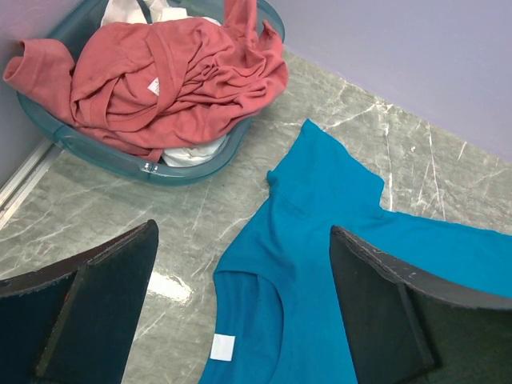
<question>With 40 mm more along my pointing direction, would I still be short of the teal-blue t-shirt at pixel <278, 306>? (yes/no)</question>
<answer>Yes</answer>
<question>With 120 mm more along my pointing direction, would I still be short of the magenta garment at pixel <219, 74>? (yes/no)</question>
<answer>Yes</answer>
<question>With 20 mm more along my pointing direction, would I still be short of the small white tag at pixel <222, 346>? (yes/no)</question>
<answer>No</answer>
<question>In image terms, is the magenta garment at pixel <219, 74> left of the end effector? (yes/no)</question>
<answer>Yes</answer>
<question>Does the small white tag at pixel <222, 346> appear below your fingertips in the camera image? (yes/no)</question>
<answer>Yes</answer>
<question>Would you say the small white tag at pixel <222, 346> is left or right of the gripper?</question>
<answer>Left</answer>
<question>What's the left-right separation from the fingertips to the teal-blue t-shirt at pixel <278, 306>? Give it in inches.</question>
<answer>1.3 in right</answer>
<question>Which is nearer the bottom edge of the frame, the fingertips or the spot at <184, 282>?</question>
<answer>The spot at <184, 282></answer>
